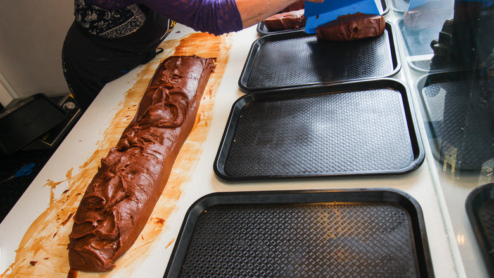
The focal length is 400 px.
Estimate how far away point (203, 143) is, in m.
0.872
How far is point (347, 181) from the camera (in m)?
0.711
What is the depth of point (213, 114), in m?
0.938
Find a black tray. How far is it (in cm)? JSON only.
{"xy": [322, 132], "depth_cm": 80.8}
